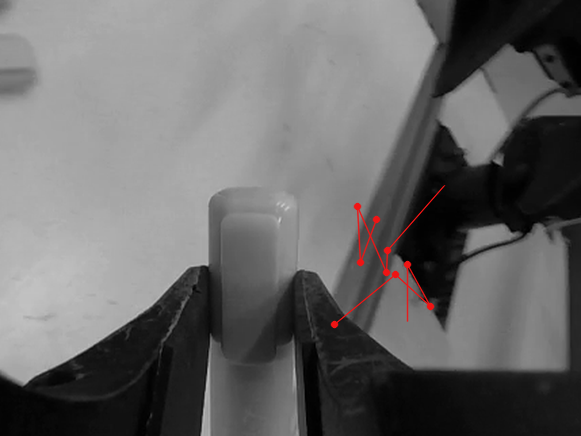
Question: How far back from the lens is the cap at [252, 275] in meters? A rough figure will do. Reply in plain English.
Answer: The range from the camera to the cap at [252, 275] is 0.14 m.

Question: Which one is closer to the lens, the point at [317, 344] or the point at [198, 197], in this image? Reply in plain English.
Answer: Out of the point at [317, 344] and the point at [198, 197], closest to the camera is the point at [317, 344].

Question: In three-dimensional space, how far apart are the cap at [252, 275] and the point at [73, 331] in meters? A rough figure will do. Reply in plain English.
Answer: Taking depth into account, the cap at [252, 275] and the point at [73, 331] are 0.14 m apart.

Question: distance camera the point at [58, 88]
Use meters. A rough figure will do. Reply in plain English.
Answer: From the lens, the point at [58, 88] is about 0.26 m away.

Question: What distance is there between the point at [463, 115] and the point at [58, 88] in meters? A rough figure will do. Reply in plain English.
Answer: The segment joining the point at [463, 115] and the point at [58, 88] has a length of 0.50 m.

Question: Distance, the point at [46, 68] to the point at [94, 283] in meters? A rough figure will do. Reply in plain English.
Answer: As the crow flies, the point at [46, 68] to the point at [94, 283] is 0.11 m.

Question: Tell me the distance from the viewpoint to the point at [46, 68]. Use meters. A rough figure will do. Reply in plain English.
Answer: Measured from the camera, the point at [46, 68] is 0.25 m away.

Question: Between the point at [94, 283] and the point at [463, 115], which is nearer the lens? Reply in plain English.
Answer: Between the point at [463, 115] and the point at [94, 283], the one closer to the camera is the point at [94, 283].

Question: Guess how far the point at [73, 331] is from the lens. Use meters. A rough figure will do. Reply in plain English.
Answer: The point at [73, 331] has a depth from the camera of 0.24 m.

